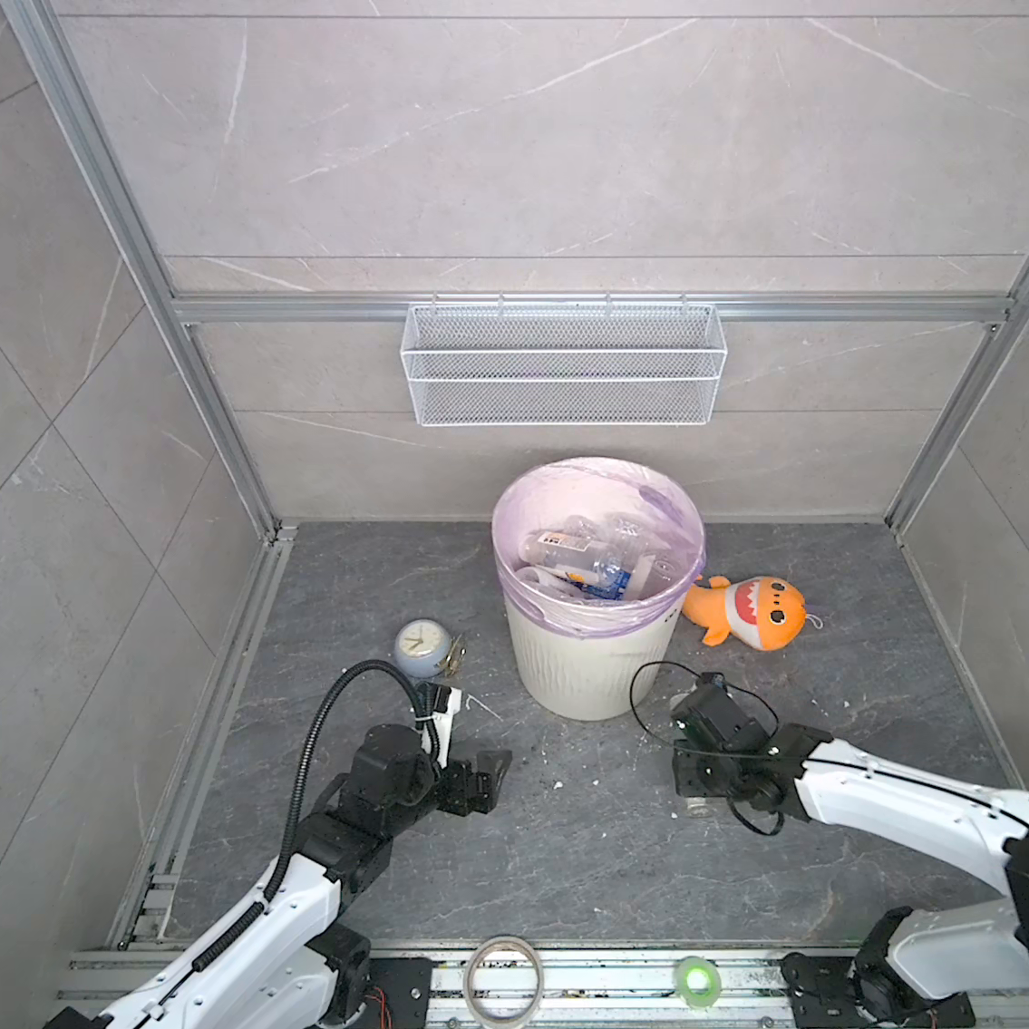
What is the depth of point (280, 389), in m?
1.042
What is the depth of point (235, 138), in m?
0.782
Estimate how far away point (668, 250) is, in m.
0.884
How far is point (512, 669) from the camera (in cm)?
101.1
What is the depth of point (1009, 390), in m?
0.980
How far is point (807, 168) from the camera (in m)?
0.809
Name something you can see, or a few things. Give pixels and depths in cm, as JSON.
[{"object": "clear tape roll", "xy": [503, 985], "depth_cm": 77.0}, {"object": "green tape roll", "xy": [698, 983], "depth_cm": 76.6}, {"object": "orange shark plush toy", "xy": [761, 614], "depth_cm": 99.9}, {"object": "white wire mesh basket", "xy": [498, 373], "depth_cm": 95.2}, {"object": "pink bin liner bag", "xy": [586, 548], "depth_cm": 84.9}]
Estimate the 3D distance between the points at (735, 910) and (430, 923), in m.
0.374
